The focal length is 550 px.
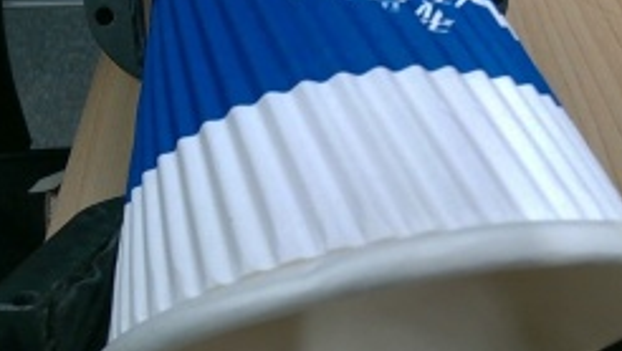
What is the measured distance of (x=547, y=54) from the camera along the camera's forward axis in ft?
0.84

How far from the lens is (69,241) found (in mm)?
74

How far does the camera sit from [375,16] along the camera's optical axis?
6.3cm

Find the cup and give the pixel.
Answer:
[337, 140]

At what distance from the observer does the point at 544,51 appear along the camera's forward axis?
0.847 ft

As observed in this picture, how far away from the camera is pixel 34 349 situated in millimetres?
60

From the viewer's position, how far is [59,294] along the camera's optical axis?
6.4cm

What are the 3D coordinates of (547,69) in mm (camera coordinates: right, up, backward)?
(108, 49, -251)

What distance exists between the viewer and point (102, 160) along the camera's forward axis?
0.22 m

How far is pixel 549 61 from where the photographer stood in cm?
25.4

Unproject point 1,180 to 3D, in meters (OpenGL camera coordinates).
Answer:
(-0.222, -0.004, -0.394)
